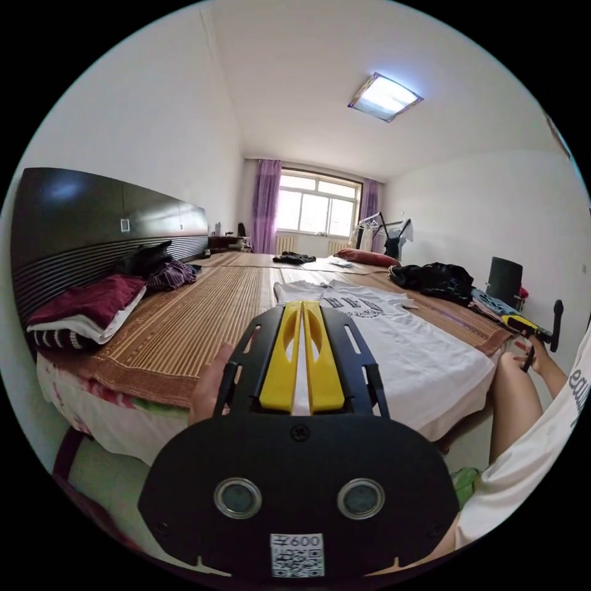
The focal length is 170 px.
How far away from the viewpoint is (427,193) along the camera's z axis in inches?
158.67

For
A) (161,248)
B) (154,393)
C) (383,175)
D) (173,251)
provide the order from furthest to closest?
(383,175), (173,251), (161,248), (154,393)

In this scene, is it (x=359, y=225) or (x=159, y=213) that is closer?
(x=159, y=213)

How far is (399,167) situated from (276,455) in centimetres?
786.0

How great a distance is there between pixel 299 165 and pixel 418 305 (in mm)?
7474

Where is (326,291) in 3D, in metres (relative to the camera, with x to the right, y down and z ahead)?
(0.212, -0.079, 1.336)

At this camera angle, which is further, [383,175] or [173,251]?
[383,175]

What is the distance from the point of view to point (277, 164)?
19.125 feet

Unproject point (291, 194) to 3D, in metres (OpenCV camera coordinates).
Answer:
(-0.314, -4.426, 6.478)

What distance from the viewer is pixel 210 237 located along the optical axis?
3440 mm

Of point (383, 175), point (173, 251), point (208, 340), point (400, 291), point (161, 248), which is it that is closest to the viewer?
point (208, 340)

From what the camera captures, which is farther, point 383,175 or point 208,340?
point 383,175

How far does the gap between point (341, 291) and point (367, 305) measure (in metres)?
0.280

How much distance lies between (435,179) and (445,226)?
1.703 m

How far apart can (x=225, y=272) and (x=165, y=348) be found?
1.253 meters

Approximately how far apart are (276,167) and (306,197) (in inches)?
71.19

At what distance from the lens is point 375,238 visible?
19.986 ft

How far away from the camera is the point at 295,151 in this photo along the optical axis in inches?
197.01

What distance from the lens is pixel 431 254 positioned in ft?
13.603

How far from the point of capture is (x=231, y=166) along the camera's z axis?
14.344 feet

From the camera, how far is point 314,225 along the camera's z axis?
6985 millimetres

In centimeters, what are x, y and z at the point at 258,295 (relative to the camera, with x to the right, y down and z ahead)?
(-27.1, -4.4, 115.8)

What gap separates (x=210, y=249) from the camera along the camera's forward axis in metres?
3.415
